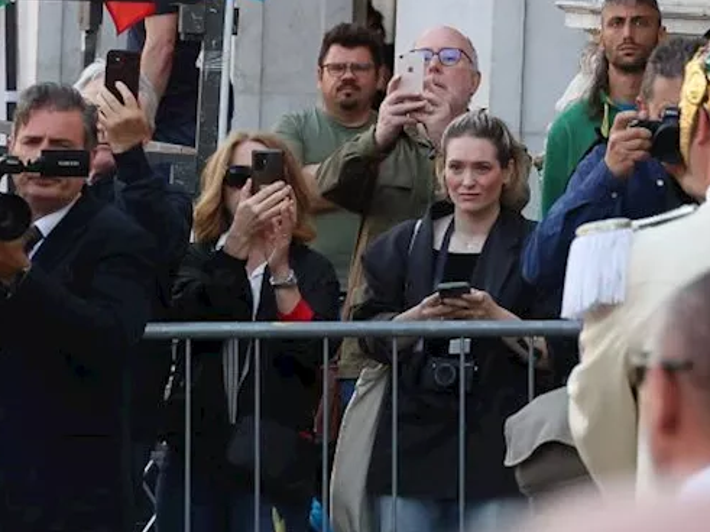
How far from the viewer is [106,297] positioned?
13.2m

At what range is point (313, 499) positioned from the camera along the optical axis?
56.6 ft

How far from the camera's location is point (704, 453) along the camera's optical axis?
588cm

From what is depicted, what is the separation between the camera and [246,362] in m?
16.4

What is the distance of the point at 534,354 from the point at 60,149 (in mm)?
2875

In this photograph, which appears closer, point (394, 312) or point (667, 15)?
point (394, 312)

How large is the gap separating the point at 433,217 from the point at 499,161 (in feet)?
1.46

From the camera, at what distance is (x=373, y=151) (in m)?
18.3

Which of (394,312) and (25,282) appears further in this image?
(394,312)

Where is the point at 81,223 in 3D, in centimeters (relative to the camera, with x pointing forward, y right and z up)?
(1344, -60, 9)

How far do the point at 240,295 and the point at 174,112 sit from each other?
720 cm

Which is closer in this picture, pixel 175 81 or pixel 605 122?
pixel 605 122

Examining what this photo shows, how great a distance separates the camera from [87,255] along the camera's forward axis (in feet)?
43.9

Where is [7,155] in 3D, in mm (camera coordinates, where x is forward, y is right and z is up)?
(13192, -750, 239)

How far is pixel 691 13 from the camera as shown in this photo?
2341 cm

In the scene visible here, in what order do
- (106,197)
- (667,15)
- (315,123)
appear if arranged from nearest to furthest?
(106,197) → (315,123) → (667,15)

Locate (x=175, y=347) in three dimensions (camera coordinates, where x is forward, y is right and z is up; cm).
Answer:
(1635, -48, -22)

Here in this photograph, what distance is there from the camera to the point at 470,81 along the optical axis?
19225mm

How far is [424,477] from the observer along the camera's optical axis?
52.7ft

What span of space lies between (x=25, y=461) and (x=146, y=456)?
13.3ft

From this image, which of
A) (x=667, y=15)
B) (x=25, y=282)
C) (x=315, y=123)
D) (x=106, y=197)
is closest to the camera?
(x=25, y=282)

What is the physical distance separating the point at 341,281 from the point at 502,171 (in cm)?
228

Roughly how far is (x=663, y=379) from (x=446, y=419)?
10.1 m
